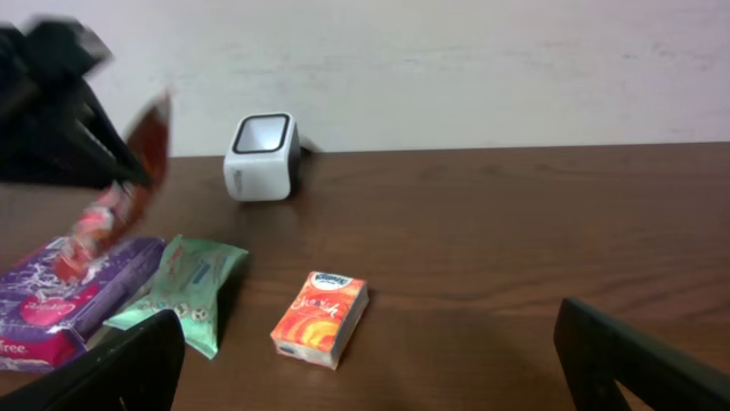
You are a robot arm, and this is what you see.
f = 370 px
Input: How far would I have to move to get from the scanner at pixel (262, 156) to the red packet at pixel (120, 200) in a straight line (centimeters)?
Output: 22.0 cm
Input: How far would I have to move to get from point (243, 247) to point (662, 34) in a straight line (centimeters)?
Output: 59.1 cm
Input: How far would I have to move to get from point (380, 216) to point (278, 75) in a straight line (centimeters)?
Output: 29.1 cm
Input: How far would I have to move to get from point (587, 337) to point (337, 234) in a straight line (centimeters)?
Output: 34.5 cm
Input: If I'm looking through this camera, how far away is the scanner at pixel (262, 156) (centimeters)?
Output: 47.4 cm
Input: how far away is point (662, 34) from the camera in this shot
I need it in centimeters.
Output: 47.6 cm
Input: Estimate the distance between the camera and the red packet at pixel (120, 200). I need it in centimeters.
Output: 26.7 cm
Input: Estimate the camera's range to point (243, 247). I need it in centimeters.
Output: 41.6 cm
